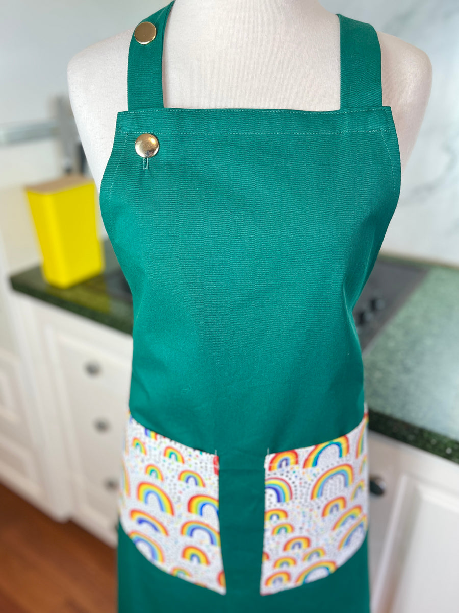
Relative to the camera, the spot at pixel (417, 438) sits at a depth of 119cm.
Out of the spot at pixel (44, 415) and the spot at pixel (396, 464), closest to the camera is the spot at pixel (396, 464).
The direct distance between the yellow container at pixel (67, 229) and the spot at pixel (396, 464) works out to 81cm.
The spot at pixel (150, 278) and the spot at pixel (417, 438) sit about 49cm from each other.
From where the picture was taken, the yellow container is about 159cm away.
